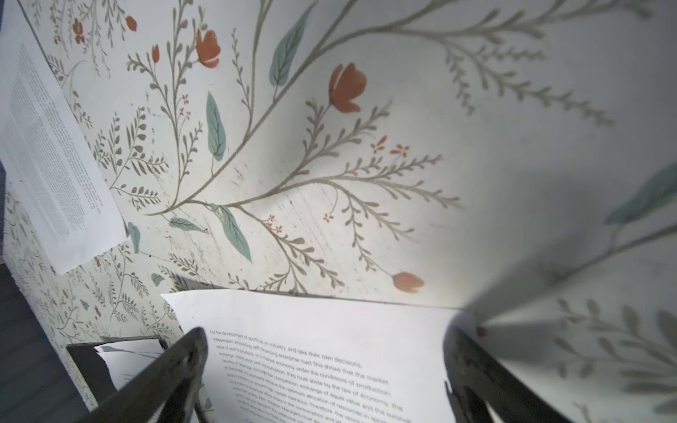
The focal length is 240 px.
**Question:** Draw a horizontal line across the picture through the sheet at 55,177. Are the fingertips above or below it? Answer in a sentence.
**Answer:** The fingertips appear below the sheet at 55,177 in the picture.

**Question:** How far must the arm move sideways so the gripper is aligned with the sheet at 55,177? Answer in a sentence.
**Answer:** The left/right displacement of the sheet at 55,177 relative to the tool tip is 294 millimetres to the left.

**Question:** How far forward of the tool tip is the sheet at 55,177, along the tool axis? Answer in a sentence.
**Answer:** Along the gripper's pointing direction, the sheet at 55,177 lies ahead of the fingertips by 185 millimetres.

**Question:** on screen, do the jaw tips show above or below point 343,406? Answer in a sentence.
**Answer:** In the image, the jaw tips are above point 343,406.

